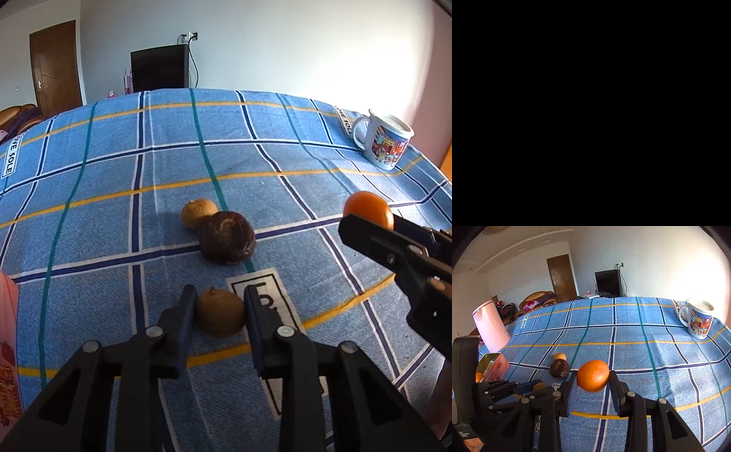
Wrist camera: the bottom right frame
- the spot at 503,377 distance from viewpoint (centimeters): 20.1
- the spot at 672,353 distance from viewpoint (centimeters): 17.7
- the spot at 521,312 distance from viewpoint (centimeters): 271.3
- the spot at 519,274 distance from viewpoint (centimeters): 262.1
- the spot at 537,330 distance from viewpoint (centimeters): 36.2
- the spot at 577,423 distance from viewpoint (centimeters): 11.7
